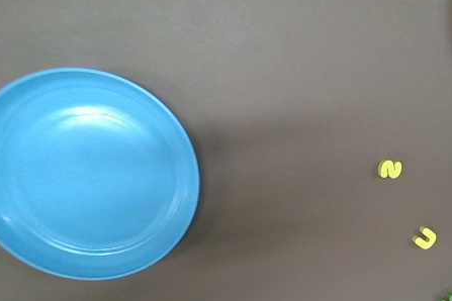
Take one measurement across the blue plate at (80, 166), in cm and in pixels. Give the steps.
Physical size ≈ 19.5 cm
Edges: (80, 69), (80, 278)
Size in the image = 278 - 69 = 209 px
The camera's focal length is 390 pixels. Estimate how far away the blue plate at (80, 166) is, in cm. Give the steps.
Distance from the camera = focal length × physical size / size in the image = 390 × 19.5 / 209 = 36.4 cm
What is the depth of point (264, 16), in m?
0.365
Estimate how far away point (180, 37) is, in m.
0.355
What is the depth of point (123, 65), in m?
0.352
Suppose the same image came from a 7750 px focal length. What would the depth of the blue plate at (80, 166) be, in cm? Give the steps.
Distance from the camera = focal length × physical size / size in the image = 7750 × 19.5 / 209 = 723.1 cm
